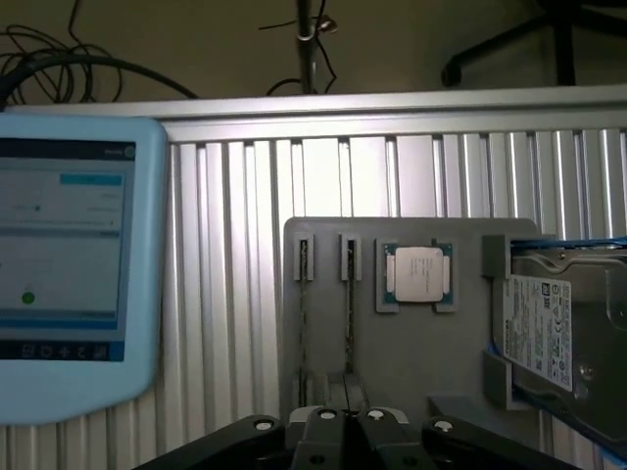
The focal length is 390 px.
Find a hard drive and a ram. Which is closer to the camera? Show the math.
Hard drive: pixel (557, 327), depth ≈ 22.5 cm
Ram: pixel (347, 313), depth ≈ 30.5 cm
Depths: 22.5 < 30.5
Answer: hard drive
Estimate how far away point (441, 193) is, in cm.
32.4
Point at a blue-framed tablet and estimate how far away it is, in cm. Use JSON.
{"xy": [69, 273], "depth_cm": 28.6}
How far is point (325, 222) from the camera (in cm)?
31.4
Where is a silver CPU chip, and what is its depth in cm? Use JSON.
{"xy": [416, 273], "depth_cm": 29.9}
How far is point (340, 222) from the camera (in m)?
0.314
